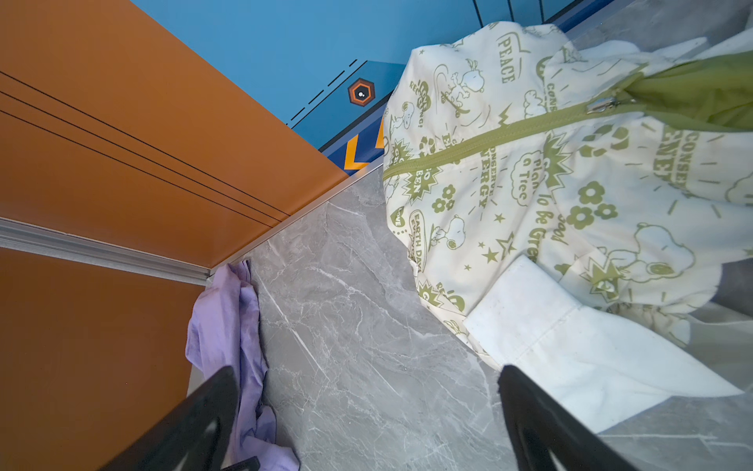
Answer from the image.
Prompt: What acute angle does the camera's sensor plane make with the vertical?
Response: 49 degrees

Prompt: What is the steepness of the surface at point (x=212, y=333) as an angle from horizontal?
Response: 16 degrees

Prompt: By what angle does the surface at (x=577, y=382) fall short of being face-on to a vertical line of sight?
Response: 64 degrees

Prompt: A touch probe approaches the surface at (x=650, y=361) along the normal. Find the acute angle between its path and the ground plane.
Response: 53 degrees

